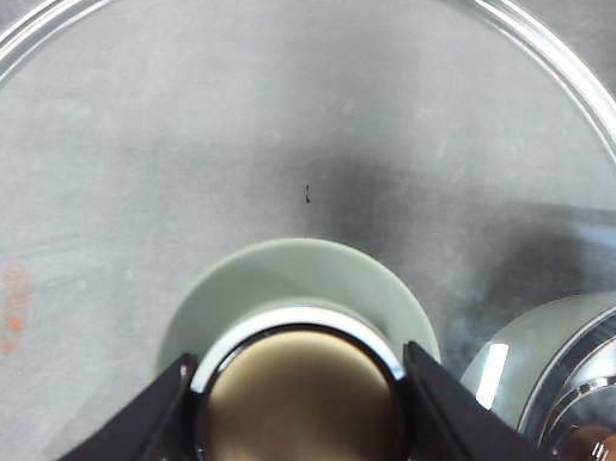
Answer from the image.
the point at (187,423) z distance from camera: 9.6 cm
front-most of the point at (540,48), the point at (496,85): the point at (540,48)
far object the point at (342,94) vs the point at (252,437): the point at (342,94)
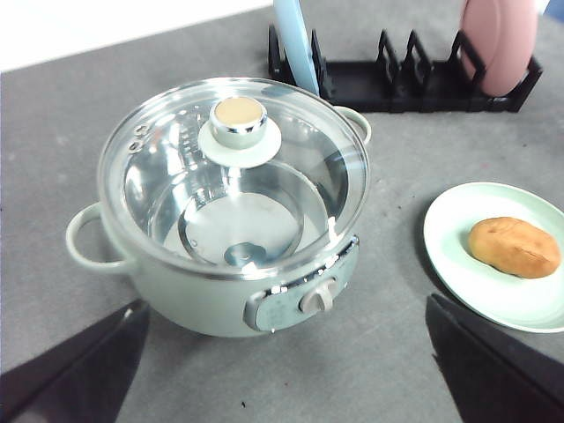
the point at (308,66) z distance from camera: 53.8 cm
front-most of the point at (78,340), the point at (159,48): the point at (78,340)
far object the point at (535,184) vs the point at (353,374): the point at (535,184)
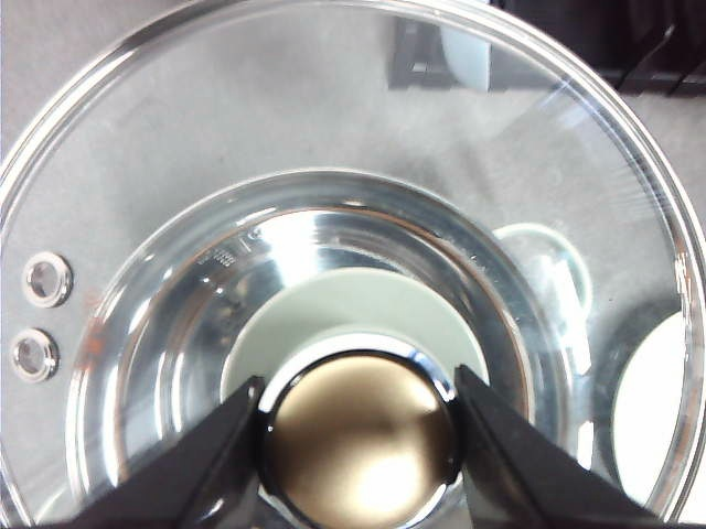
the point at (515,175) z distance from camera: 42.7 cm
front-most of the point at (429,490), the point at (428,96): the point at (429,490)
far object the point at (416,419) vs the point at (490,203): the point at (490,203)
